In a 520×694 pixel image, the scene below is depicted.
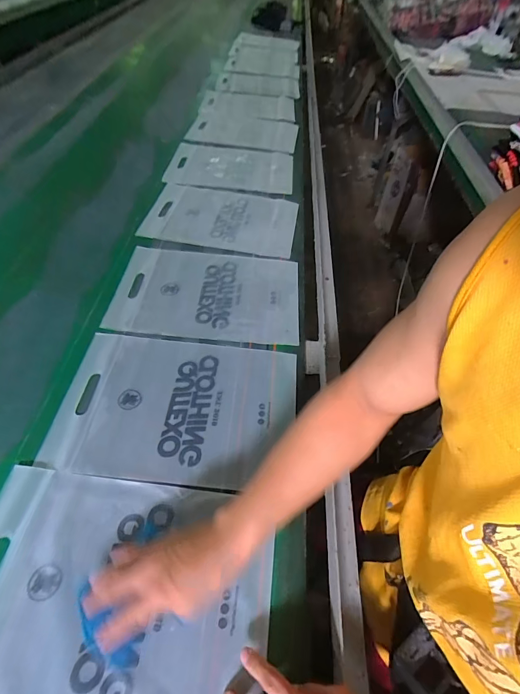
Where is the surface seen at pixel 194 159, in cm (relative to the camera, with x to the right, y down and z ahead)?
(-19.0, -54.7, 104.4)

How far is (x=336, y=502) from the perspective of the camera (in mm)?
498

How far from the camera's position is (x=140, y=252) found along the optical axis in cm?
79.7

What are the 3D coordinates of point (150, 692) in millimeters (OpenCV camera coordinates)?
(-113, 357, 370)

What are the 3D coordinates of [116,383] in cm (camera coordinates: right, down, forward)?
(-23.7, 6.1, 59.2)

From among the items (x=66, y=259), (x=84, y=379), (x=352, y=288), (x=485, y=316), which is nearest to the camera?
(x=485, y=316)

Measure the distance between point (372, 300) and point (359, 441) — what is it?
168.5 centimetres

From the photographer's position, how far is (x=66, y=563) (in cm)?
43.7

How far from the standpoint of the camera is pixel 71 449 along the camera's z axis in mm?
519

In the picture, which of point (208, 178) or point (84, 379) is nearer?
point (84, 379)

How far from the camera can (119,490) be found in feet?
1.61

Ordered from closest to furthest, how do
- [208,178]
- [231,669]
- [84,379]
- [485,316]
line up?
[485,316]
[231,669]
[84,379]
[208,178]

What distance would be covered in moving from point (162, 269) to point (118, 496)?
1.501 feet

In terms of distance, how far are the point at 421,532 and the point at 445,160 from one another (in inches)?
56.16

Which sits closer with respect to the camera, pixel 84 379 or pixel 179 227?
pixel 84 379

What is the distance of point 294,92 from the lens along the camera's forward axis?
146.5cm

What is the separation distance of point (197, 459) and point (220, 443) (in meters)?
0.04

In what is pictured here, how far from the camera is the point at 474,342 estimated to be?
0.761 feet

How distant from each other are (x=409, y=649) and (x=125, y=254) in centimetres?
81.2

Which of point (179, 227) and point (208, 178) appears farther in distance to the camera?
point (208, 178)

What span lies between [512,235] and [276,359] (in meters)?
0.47

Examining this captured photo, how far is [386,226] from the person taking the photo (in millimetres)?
2363

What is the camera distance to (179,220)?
0.86 m
